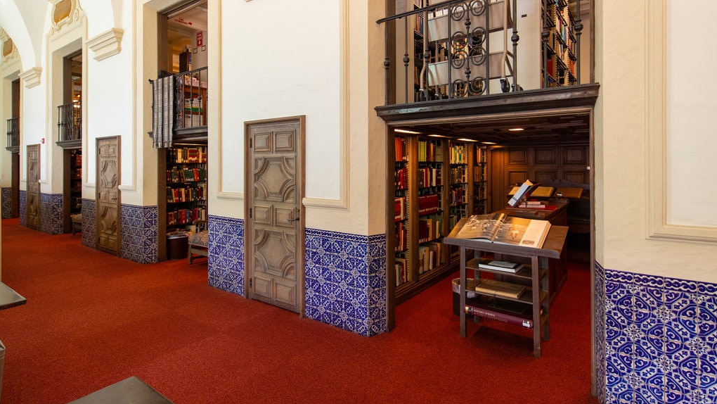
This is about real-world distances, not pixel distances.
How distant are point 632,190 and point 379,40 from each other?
2.46 meters

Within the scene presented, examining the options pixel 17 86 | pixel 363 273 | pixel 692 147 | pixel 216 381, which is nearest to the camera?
pixel 692 147

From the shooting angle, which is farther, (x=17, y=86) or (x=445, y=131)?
(x=17, y=86)

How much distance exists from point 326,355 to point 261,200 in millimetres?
2078

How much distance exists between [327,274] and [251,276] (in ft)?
4.37

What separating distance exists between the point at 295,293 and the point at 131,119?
4.62 metres

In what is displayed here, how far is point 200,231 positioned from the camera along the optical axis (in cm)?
758

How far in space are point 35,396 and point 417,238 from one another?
3848mm

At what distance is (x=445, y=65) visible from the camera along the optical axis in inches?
146

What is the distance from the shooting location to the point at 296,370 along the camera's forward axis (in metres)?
3.24

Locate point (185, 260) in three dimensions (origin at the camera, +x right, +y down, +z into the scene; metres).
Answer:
(-3.05, 1.02, 7.25)

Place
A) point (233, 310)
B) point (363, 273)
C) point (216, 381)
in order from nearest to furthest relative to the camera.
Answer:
point (216, 381) < point (363, 273) < point (233, 310)

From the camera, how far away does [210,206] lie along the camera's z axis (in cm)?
549

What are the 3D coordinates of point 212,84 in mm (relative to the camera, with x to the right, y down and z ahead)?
(-1895, -1521, 5336)

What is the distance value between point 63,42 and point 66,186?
10.8 ft

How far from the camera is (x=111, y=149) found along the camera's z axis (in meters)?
7.52

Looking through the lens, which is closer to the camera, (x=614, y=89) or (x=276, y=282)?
(x=614, y=89)

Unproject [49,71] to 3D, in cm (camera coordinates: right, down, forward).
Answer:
(-721, -304, 958)

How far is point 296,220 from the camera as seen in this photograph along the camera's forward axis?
4.46 metres

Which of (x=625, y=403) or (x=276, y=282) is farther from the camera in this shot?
(x=276, y=282)

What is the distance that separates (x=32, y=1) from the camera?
9561 millimetres

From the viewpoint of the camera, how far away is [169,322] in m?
4.30

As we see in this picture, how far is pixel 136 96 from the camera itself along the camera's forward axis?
683 centimetres
